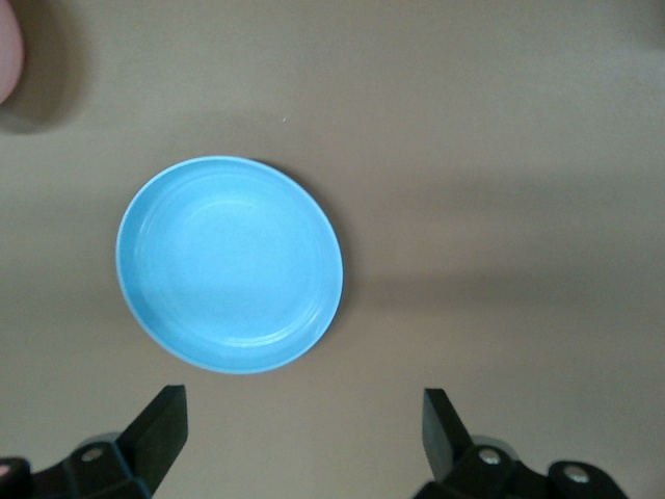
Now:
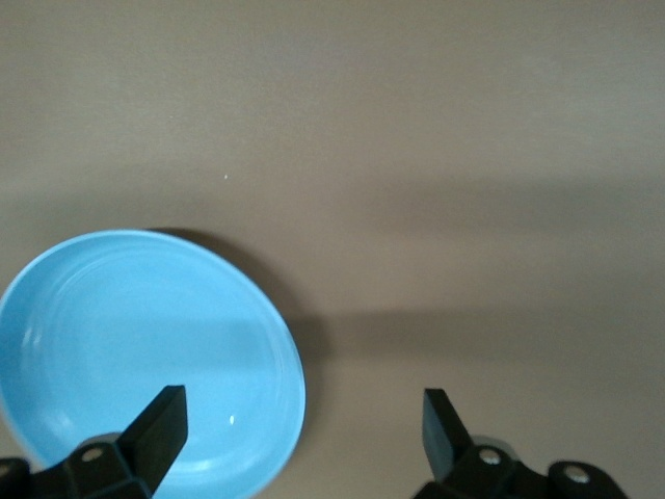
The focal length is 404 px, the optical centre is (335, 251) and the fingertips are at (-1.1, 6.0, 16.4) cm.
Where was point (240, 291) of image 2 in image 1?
[299, 206]
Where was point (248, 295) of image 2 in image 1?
[305, 210]
